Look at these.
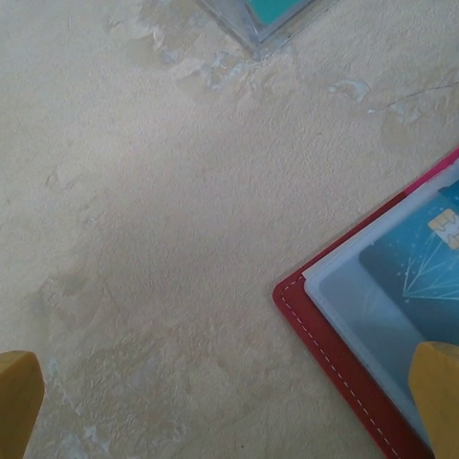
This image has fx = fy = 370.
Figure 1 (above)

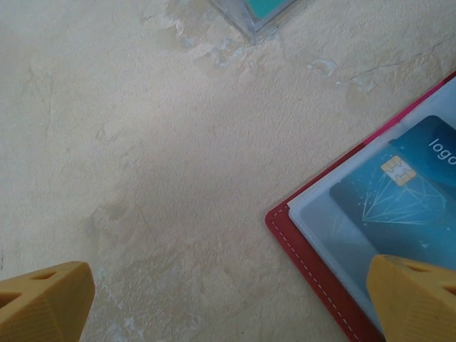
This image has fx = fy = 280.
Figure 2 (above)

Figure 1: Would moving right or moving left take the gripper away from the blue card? left
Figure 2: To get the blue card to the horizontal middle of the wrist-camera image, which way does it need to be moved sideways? left
